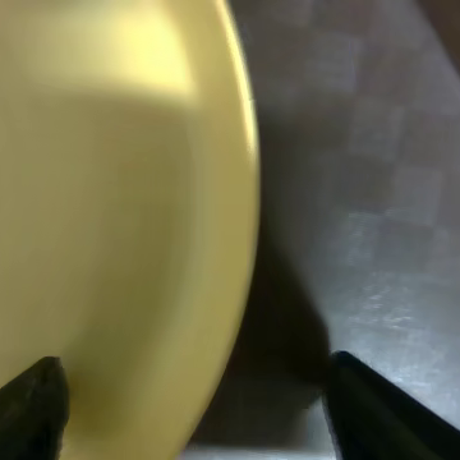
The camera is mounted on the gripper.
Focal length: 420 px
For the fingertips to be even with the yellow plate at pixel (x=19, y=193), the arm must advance 18 millimeters.
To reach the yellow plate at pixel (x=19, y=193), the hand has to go left.
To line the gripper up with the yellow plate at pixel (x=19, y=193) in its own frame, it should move 38 millimeters to the left and 38 millimeters up.
